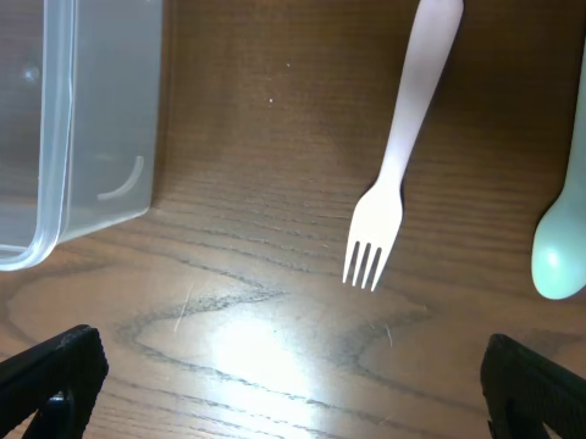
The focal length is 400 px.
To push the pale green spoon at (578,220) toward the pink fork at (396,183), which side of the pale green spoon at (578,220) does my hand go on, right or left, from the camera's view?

Right.

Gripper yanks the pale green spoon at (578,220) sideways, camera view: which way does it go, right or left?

Left.

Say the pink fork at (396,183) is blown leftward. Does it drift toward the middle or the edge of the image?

The middle.

